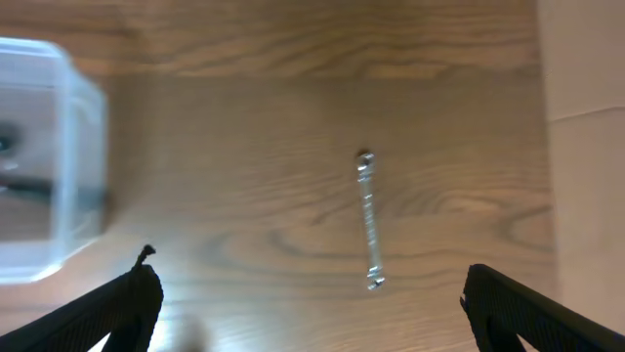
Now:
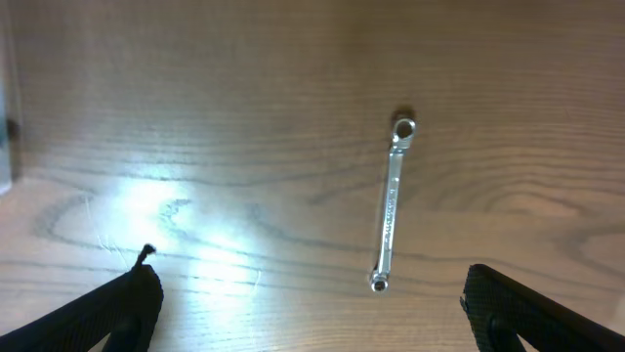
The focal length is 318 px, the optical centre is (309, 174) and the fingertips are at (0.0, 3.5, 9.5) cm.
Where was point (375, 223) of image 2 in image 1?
[360, 233]
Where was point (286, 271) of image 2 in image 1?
[304, 282]
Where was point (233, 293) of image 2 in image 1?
[266, 309]
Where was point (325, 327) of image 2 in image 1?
[342, 331]
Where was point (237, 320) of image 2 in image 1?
[271, 335]
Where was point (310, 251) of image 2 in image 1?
[319, 263]
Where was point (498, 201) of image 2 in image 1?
[441, 205]
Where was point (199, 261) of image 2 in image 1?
[239, 283]
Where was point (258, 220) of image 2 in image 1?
[279, 242]
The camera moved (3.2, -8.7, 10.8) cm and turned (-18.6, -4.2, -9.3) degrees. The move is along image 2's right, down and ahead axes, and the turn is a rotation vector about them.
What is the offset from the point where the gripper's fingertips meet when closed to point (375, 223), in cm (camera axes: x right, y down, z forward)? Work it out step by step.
Same point in image 1: (360, 233)
Lens distortion: small
Without the rotation = (360, 233) rotated by (18.6, 4.2, 9.3) degrees = (382, 139)
Disparity in y = 139 - 223 = -84 px
Pixels from centre = 139 - 174 = -35 px
Depth = (focal length * move down - pixels from centre * move ahead) / disparity = (318 * (-8.7) - (-35) * 10.8) / (-84) = (-2766.6 - (-378)) / (-84) = -2388.6 / (-84) = 28.4 cm
Right of the camera = (x - centre x) * depth / focal length = (375 - 309) * 28.4 / 318 = 5.9 cm
Down from the camera = (y - centre y) * depth / focal length = (223 - 174) * 28.4 / 318 = 4.4 cm
From the fingertips = (right, down, depth) - fingertips = (5.9, 4.4, 28.4) - (0.0, 3.5, 9.5) = (5.9, 0.9, 18.9) cm
Would the fingertips close on that exact spot? no
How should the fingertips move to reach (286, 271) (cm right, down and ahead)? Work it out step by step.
Same point in image 1: (304, 282)
Lens distortion: small
Without the rotation = (304, 282) rotated by (18.6, 4.2, 9.3) degrees = (319, 175)
Disparity in y = 175 - 271 = -96 px
Pixels from centre = 175 - 174 = 1 px
Depth = (focal length * move down - pixels from centre * move ahead) / disparity = (318 * (-8.7) - 1 * 10.8) / (-96) = (-2766.6 - 10.8) / (-96) = -2777.4 / (-96) = 28.9 cm
Right of the camera = (x - centre x) * depth / focal length = (286 - 309) * 28.9 / 318 = -2.1 cm
Down from the camera = (y - centre y) * depth / focal length = (271 - 174) * 28.9 / 318 = 8.8 cm
From the fingertips = (right, down, depth) - fingertips = (-2.1, 8.8, 28.9) - (0.0, 3.5, 9.5) = (-2.1, 5.3, 19.4) cm
Would the fingertips close on that exact spot? no
